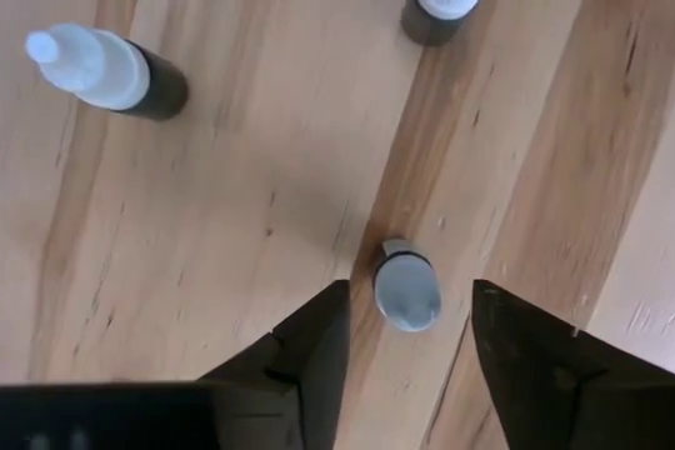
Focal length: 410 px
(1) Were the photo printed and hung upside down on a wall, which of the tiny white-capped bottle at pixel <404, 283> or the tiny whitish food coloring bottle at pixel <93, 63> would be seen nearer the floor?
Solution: The tiny whitish food coloring bottle
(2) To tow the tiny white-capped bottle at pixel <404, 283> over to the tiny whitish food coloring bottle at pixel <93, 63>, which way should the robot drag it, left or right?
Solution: Left
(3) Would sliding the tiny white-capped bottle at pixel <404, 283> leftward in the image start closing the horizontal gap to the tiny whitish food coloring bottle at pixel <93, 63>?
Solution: Yes
